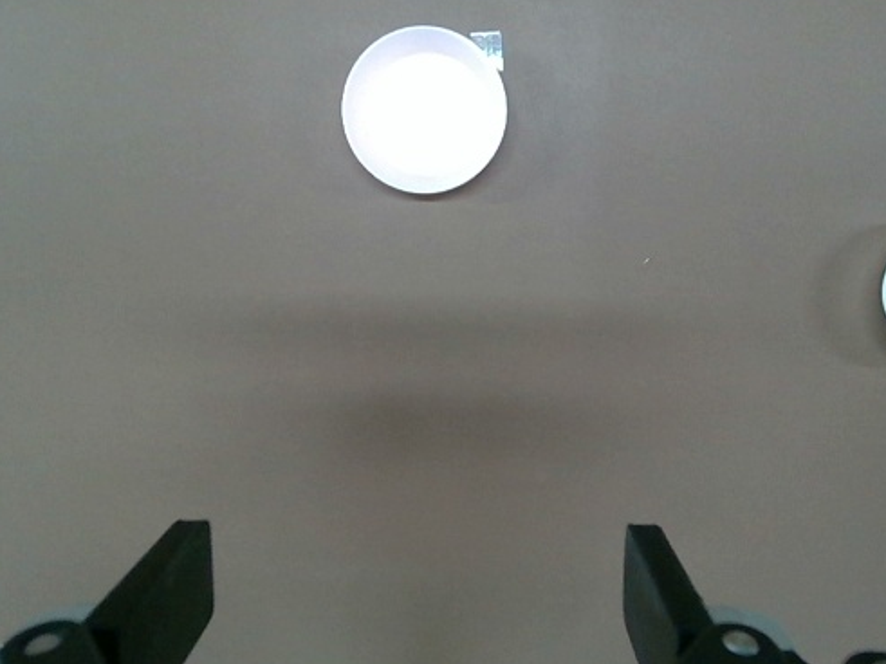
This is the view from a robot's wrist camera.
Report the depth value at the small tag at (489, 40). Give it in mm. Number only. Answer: 533
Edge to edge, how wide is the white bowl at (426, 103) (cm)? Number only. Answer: 12.5
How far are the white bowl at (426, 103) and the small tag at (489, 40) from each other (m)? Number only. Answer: 0.068
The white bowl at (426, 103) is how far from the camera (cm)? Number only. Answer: 53.9
